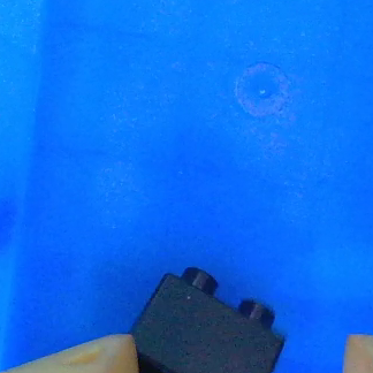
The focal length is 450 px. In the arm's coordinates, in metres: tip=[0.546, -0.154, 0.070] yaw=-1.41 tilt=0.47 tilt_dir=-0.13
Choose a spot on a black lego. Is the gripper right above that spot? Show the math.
Black lego: pixel (210, 343)
Spot straight below the gripper: (232, 340)
Error right in the picture ≈ -0.006 m
Error up in the picture ≈ 0.000 m
Picture right, in the arm's axes = (cos(yaw), sin(yaw)) = (cos(-1.41), sin(-1.41)) = (0.160, -0.987)
Picture up, in the arm's axes = (-sin(yaw), cos(yaw)) = (0.987, 0.160)
Move = error right × picture right + error up × picture up = -0.006 × (0.160, -0.987) + 0.000 × (0.987, 0.160) = (-0.001, 0.006) m
Goal = tip + move = (0.546, -0.154) + (-0.001, 0.006) = (0.545, -0.148) m
Length of the move = √((-0.001)² + 0.006²) = 0.006 m
Lined up (within 0.02 m)? 0.006 < 0.02, so yes
